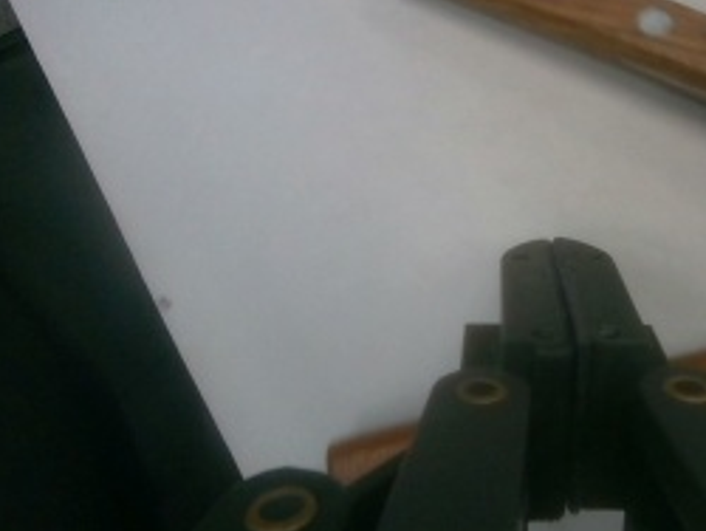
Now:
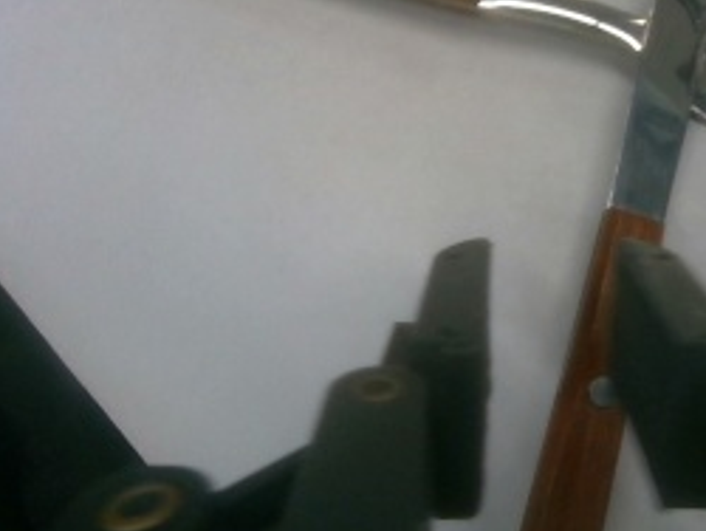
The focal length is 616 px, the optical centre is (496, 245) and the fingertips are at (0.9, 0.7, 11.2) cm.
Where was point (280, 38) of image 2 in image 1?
[552, 131]
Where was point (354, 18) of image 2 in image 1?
[648, 121]
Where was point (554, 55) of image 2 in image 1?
out of view
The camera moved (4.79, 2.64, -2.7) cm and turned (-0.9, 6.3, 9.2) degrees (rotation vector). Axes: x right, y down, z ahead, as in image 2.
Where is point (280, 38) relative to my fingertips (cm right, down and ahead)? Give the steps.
In image 1: (552, 131)
Lens distortion: small
Without the rotation = (552, 131) rotated by (0.9, -6.3, -9.2) degrees = (465, 119)
Disparity in x = 465 - 280 = 185 px
Pixels from centre = 465 - 496 = -31 px
Depth = (focal length * move right - pixels from centre * move ahead) / disparity = (616 * 4.79 - (-31) * (-2.7)) / 185 = (2950.64 - 83.7) / 185 = 2866.94 / 185 = 15.5 cm
Right of the camera = (x - centre x) * depth / focal length = (280 - 496) * 15.5 / 616 = -5.4 cm
Down from the camera = (y - centre y) * depth / focal length = (38 - 245) * 15.5 / 616 = -5.2 cm
From the fingertips = (right, down, depth) - fingertips = (-5.4, -5.2, 15.5) - (0.9, 0.7, 11.2) = (-6.3, -5.9, 4.3) cm
If I closed now, would that point be between the fingertips? no
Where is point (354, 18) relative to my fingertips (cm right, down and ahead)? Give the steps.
In image 1: (648, 121)
Lens distortion: small
Without the rotation = (648, 121) rotated by (0.9, -6.3, -9.2) degrees = (556, 96)
Disparity in x = 556 - 354 = 202 px
Pixels from centre = 556 - 496 = 60 px
Depth = (focal length * move right - pixels from centre * move ahead) / disparity = (616 * 4.79 - 60 * (-2.7)) / 202 = (2950.64 - (-162)) / 202 = 3112.64 / 202 = 15.4 cm
Right of the camera = (x - centre x) * depth / focal length = (354 - 496) * 15.4 / 616 = -3.6 cm
Down from the camera = (y - centre y) * depth / focal length = (18 - 245) * 15.4 / 616 = -5.7 cm
From the fingertips = (right, down, depth) - fingertips = (-3.6, -5.7, 15.4) - (0.9, 0.7, 11.2) = (-4.5, -6.4, 4.2) cm
If I closed now, would that point be between the fingertips? no
